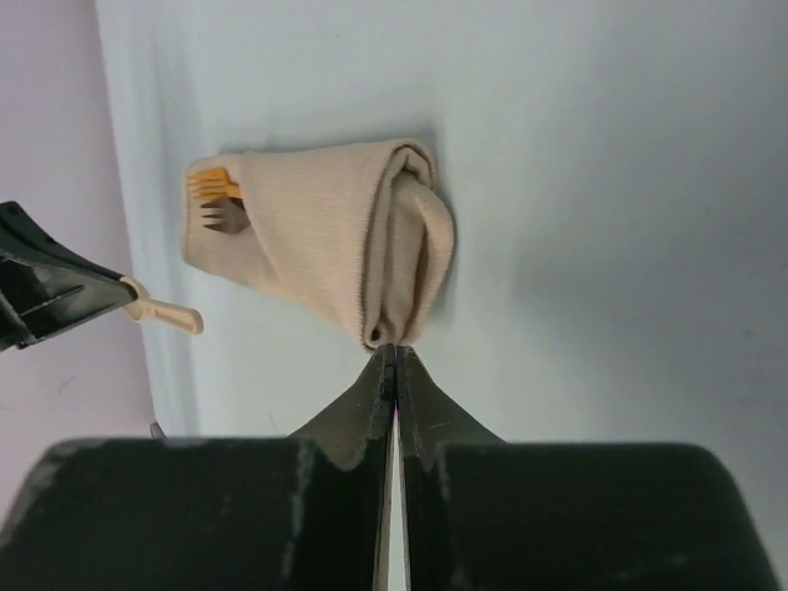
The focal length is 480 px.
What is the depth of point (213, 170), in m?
0.321
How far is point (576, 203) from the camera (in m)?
0.144
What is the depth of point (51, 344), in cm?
74.1
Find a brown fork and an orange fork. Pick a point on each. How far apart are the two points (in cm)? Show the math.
Brown fork: at (225, 216), depth ≈ 31.8 cm
Orange fork: at (212, 184), depth ≈ 32.3 cm
Difference across the image ≈ 2.5 cm
Depth difference = 32.3 − 31.8 = 0.5 cm
Total distance = √(difference across the image² + depth difference²) = √(2.5² + 0.5²) = 2.5 cm
